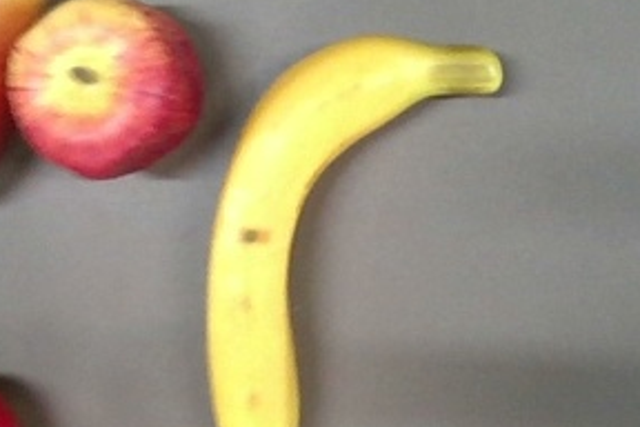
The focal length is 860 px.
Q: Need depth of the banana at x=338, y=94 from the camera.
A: 0.316 m, roughly.
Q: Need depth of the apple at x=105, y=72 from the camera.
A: 0.309 m, roughly.
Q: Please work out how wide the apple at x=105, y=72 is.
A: I'd estimate 0.072 m.
